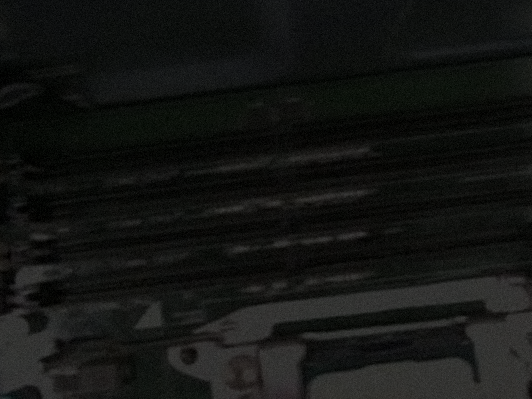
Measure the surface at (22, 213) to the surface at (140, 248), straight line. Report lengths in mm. 29
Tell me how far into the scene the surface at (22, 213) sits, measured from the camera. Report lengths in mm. 185
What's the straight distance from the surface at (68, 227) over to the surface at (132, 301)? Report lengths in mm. 24
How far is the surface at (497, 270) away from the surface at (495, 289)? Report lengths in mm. 5
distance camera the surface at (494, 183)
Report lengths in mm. 188
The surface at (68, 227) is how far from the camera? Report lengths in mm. 192
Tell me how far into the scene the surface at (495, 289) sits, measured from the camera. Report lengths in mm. 186
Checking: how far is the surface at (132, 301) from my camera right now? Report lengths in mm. 193
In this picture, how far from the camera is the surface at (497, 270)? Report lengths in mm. 188
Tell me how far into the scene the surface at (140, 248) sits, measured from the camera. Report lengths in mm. 192
